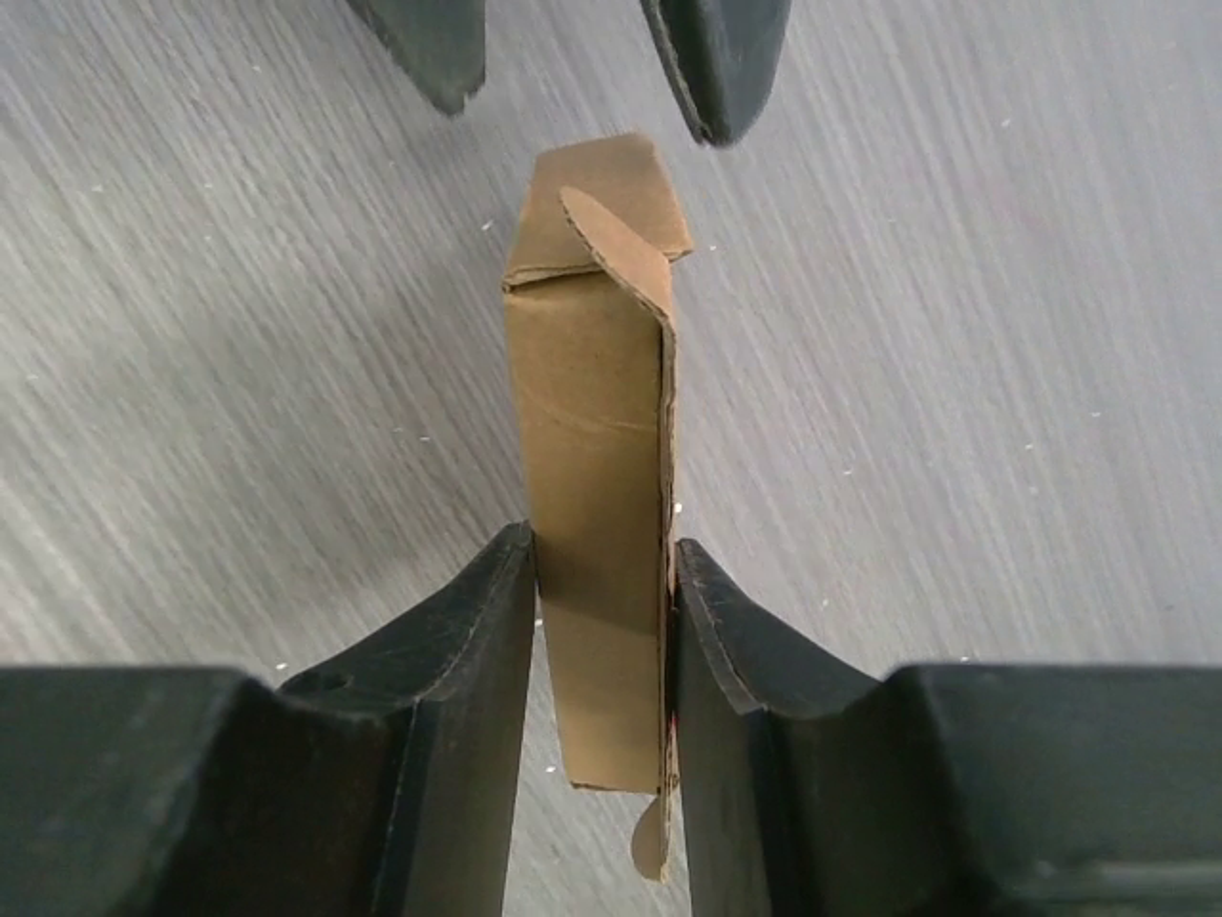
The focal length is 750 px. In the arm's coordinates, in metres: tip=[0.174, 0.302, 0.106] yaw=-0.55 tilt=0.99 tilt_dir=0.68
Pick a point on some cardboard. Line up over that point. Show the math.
Cardboard: pixel (600, 239)
Spot straight below the gripper: (599, 547)
Offset right in the picture ≈ -0.017 m
Offset up in the picture ≈ 0.049 m
Picture right, in the arm's axes = (cos(yaw), sin(yaw)) = (cos(-0.55), sin(-0.55)) = (0.853, -0.523)
Picture up, in the arm's axes = (-sin(yaw), cos(yaw)) = (0.523, 0.853)
Move = offset right × picture right + offset up × picture up = -0.017 × (0.853, -0.523) + 0.049 × (0.523, 0.853) = (0.011, 0.051) m
New position = tip + move = (0.174, 0.302) + (0.011, 0.051) = (0.185, 0.353) m
Length of the move = √(0.011² + 0.051²) = 0.052 m
Already lined up (within 0.02 m)? 0.052 ≥ 0.02, so no
